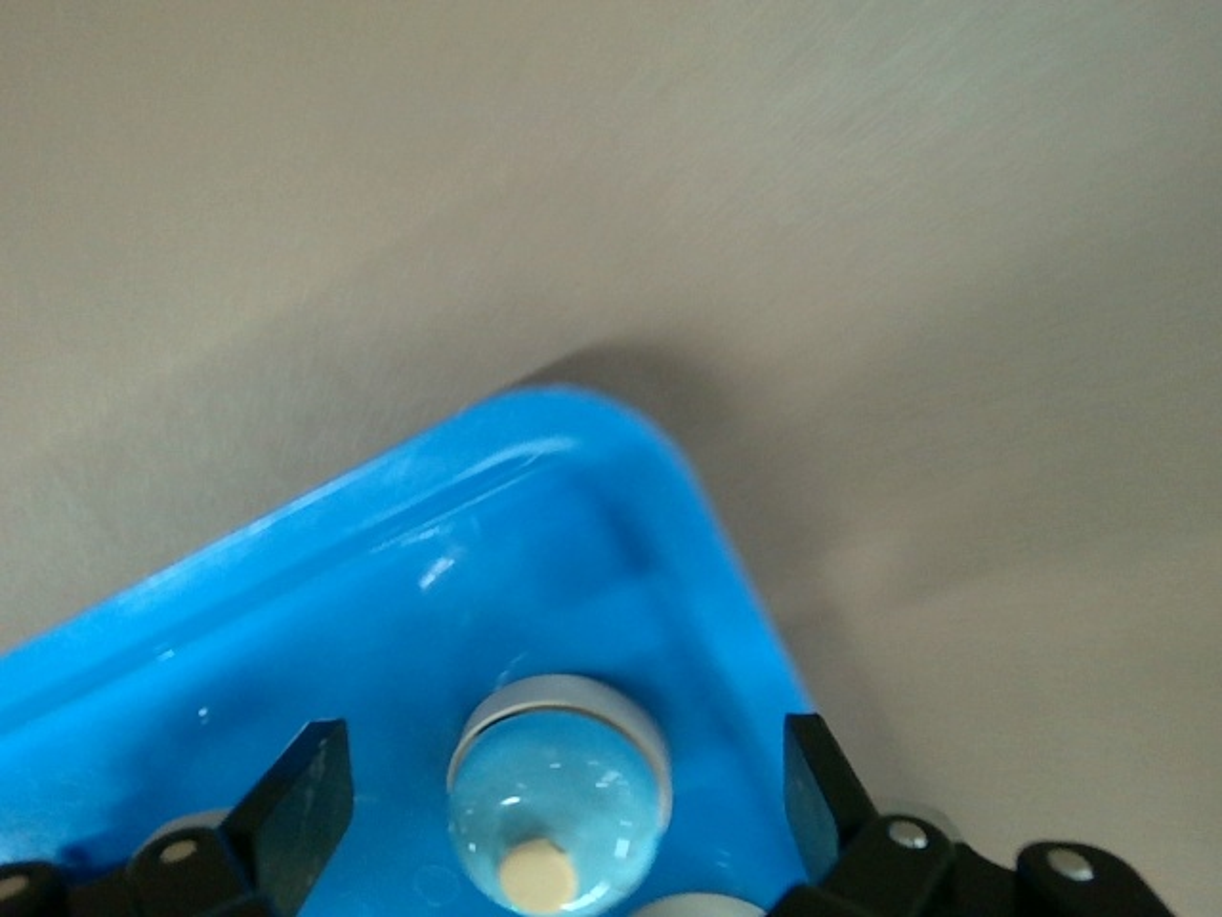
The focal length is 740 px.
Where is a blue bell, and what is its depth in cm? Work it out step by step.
Location: (558, 784)
Edges: (447, 795), (671, 795)
Size in pixels = 671 - 447 = 224 px
Physical size: about 6.0 cm
Depth = focal length * physical size / size in pixels = 740 * 6.0 / 224 = 19.8 cm
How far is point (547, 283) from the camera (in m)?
0.187
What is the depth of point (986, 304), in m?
0.181
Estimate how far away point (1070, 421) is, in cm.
18.8
